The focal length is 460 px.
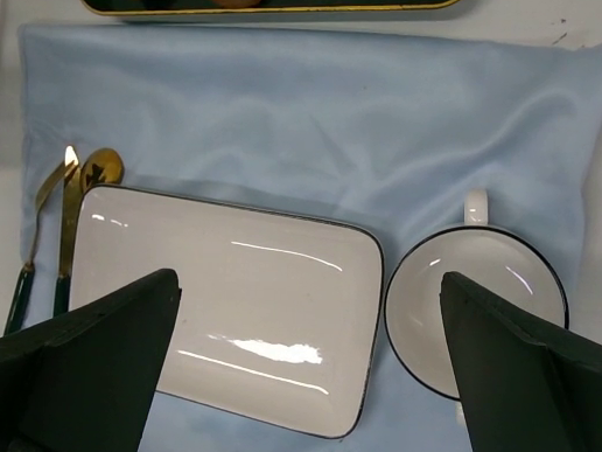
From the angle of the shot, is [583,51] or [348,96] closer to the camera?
[583,51]

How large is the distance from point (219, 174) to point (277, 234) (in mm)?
74

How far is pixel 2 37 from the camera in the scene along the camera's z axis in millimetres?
426

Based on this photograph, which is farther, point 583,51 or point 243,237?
point 243,237

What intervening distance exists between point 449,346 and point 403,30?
252 millimetres

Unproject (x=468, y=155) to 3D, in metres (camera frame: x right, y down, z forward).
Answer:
(0.109, -0.046, 0.293)

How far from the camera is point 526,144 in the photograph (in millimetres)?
273

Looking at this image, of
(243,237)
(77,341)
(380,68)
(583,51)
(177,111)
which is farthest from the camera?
(177,111)

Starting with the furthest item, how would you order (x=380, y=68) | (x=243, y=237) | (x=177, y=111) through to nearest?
(x=177, y=111)
(x=243, y=237)
(x=380, y=68)

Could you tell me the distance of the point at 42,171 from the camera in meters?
0.413

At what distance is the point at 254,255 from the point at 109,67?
20.1 cm

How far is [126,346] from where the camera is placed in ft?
0.383

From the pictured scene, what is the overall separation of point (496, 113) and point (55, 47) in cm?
35.5

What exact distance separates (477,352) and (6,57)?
1.579ft

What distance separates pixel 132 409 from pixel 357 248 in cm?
20.9

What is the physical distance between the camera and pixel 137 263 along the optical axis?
0.372m

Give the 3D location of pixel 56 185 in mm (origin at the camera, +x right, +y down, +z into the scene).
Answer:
(-214, -36, 409)

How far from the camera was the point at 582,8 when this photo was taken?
0.281 m

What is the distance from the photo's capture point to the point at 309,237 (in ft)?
1.055

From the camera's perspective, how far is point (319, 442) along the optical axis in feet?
1.143

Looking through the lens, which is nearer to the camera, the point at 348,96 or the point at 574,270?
the point at 574,270

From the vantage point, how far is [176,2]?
367 millimetres

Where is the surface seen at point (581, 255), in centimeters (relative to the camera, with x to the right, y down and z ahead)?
(17.3, 1.8, 27.2)
